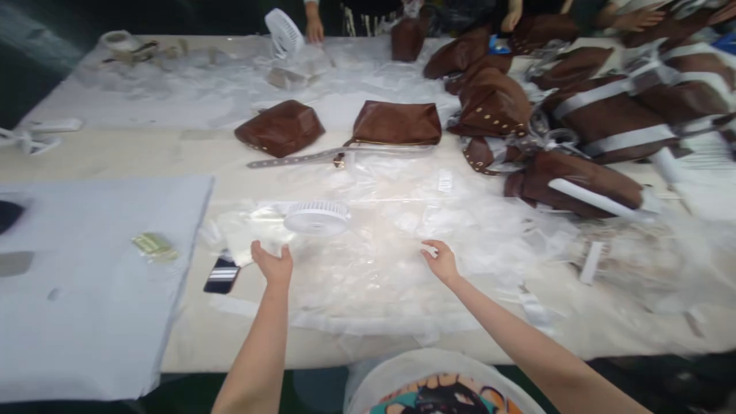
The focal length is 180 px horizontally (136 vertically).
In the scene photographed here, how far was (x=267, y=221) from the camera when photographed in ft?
1.934

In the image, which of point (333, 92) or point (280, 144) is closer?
point (280, 144)

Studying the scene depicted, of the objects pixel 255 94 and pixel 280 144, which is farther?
pixel 255 94

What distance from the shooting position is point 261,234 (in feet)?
1.906

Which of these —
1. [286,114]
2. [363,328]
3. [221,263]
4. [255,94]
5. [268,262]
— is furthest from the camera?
[255,94]

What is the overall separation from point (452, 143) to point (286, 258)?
2.592 ft

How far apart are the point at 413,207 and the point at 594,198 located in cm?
46.3

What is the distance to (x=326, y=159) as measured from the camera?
678 mm

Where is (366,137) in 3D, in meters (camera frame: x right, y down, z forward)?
(-0.035, -0.363, 0.699)

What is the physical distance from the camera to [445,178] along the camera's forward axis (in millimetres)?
678

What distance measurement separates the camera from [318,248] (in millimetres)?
581

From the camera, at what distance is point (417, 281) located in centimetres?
54.1

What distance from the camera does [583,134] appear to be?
554mm

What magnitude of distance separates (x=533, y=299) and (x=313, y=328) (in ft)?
2.050

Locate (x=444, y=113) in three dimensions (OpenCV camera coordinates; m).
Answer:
(0.299, -0.551, 0.789)

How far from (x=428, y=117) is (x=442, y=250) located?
0.623 meters

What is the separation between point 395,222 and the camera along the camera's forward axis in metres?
0.626

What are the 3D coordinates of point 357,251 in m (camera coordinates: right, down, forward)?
(-0.057, 0.185, 0.578)

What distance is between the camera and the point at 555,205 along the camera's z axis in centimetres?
56.3

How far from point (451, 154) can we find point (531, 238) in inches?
18.78

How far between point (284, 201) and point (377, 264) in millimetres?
420

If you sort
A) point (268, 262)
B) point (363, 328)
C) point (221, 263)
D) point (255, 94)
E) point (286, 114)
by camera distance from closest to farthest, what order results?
point (268, 262) < point (363, 328) < point (221, 263) < point (286, 114) < point (255, 94)
